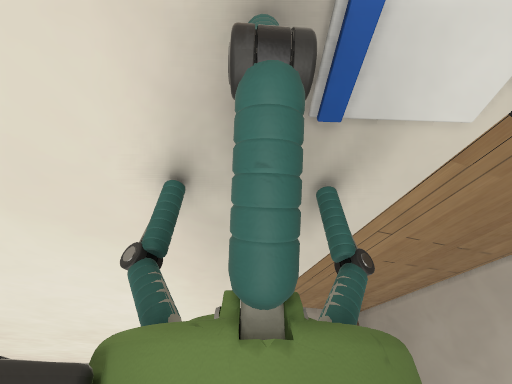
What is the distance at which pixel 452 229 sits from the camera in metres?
1.61

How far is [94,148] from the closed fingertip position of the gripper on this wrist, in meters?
0.09

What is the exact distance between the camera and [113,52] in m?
0.09

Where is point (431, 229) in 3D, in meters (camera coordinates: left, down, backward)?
(-1.243, 0.266, -1.605)

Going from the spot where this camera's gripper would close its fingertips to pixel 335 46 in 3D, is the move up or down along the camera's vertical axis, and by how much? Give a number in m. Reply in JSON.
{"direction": "up", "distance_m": 0.037}

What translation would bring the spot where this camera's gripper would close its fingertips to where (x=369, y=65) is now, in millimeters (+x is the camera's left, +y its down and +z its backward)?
(-49, -32, 33)

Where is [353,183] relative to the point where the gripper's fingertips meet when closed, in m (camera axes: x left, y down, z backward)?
(-0.068, 0.016, -0.026)

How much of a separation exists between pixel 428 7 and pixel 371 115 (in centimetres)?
4.3

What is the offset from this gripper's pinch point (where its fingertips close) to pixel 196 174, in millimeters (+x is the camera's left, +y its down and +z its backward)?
(38, 10, -19)

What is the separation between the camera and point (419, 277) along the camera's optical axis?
229.8 centimetres

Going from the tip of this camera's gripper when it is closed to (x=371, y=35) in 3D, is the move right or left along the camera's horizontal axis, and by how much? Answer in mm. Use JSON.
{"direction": "right", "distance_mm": 44}

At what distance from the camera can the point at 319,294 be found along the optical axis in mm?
2691

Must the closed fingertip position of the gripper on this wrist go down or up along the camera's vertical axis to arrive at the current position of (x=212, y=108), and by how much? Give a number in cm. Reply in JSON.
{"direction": "up", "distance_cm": 2.0}

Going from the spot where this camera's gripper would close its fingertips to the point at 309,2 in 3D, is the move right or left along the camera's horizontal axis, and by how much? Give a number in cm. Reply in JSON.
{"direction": "right", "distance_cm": 2.0}

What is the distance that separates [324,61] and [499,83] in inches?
3.20

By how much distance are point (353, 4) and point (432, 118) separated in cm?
7.2

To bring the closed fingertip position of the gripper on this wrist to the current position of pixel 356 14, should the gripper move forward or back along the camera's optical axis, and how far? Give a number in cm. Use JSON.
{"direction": "back", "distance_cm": 4.9}

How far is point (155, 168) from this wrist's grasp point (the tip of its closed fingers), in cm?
6.5

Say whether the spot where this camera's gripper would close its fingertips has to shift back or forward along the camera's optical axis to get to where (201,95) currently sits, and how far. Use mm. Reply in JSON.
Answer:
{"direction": "back", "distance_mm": 21}

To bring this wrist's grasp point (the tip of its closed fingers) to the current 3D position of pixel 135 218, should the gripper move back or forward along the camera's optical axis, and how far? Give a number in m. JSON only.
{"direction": "forward", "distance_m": 0.056}
